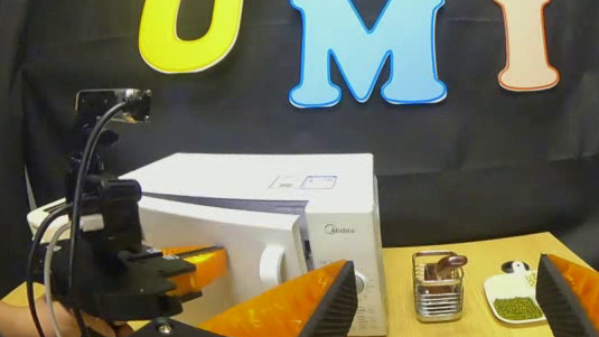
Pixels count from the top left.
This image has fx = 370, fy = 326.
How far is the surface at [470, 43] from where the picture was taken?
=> about 676 mm
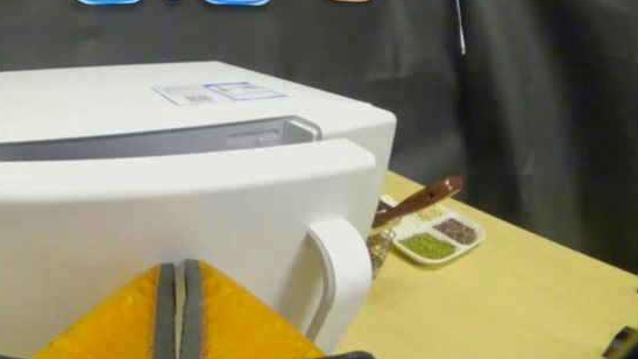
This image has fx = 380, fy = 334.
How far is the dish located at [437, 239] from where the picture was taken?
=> about 576 mm
